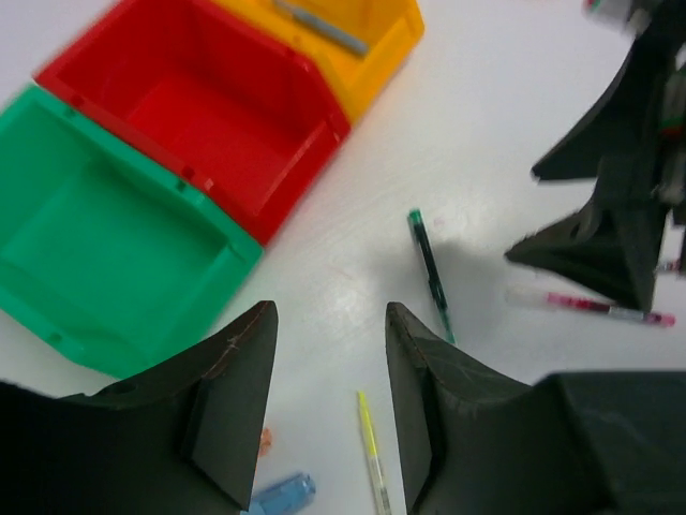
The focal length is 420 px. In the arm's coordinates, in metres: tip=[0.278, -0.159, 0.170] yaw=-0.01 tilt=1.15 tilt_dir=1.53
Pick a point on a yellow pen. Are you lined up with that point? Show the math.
Yellow pen: at (366, 418)
Where the gripper would land, going straight down: (320, 345)
Gap right in the picture: about 0.035 m
Gap up in the picture: about -0.054 m
Picture right, in the arm's axes = (cos(yaw), sin(yaw)) = (cos(-0.01), sin(-0.01)) = (1.000, -0.010)
Picture up, in the arm's axes = (-sin(yaw), cos(yaw)) = (0.010, 1.000)
Move = gap right * picture right + gap up * picture up = 0.035 * (1.000, -0.010) + (-0.054) * (0.010, 1.000) = (0.034, -0.054) m
Goal = tip + move = (0.278, -0.159) + (0.034, -0.054) = (0.312, -0.213) m
Length of the move = sqrt(0.034^2 + (-0.054)^2) = 0.064 m
Lined up (within 0.02 m)? 0.064 >= 0.02, so no
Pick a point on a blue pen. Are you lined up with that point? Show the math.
Blue pen: at (289, 496)
Where the gripper would land, going straight down: (320, 345)
Gap right in the picture: about -0.019 m
Gap up in the picture: about -0.102 m
Picture right, in the arm's axes = (cos(yaw), sin(yaw)) = (cos(-0.01), sin(-0.01)) = (1.000, -0.010)
Picture up, in the arm's axes = (-sin(yaw), cos(yaw)) = (0.010, 1.000)
Move = gap right * picture right + gap up * picture up = -0.019 * (1.000, -0.010) + (-0.102) * (0.010, 1.000) = (-0.020, -0.102) m
Goal = tip + move = (0.278, -0.159) + (-0.020, -0.102) = (0.258, -0.261) m
Length of the move = sqrt((-0.020)^2 + (-0.102)^2) = 0.104 m
Lined up (within 0.02 m)? 0.104 >= 0.02, so no
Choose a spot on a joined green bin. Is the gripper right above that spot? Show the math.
Joined green bin: at (122, 263)
Where the gripper would land, going straight down: (320, 345)
Gap right in the picture: about -0.152 m
Gap up in the picture: about 0.059 m
Picture right, in the arm's axes = (cos(yaw), sin(yaw)) = (cos(-0.01), sin(-0.01)) = (1.000, -0.010)
Picture up, in the arm's axes = (-sin(yaw), cos(yaw)) = (0.010, 1.000)
Move = gap right * picture right + gap up * picture up = -0.152 * (1.000, -0.010) + 0.059 * (0.010, 1.000) = (-0.151, 0.061) m
Goal = tip + move = (0.278, -0.159) + (-0.151, 0.061) = (0.127, -0.098) m
Length of the move = sqrt((-0.151)^2 + 0.061^2) = 0.163 m
Lined up (within 0.02 m)? 0.163 >= 0.02, so no
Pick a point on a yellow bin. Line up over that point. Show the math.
Yellow bin: at (389, 26)
Where the gripper would land, going straight down: (320, 345)
Gap right in the picture: about 0.055 m
Gap up in the picture: about 0.268 m
Picture right, in the arm's axes = (cos(yaw), sin(yaw)) = (cos(-0.01), sin(-0.01)) = (1.000, -0.010)
Picture up, in the arm's axes = (-sin(yaw), cos(yaw)) = (0.010, 1.000)
Move = gap right * picture right + gap up * picture up = 0.055 * (1.000, -0.010) + 0.268 * (0.010, 1.000) = (0.058, 0.267) m
Goal = tip + move = (0.278, -0.159) + (0.058, 0.267) = (0.336, 0.108) m
Length of the move = sqrt(0.058^2 + 0.267^2) = 0.273 m
Lined up before moving (within 0.02 m)? 0.273 >= 0.02, so no
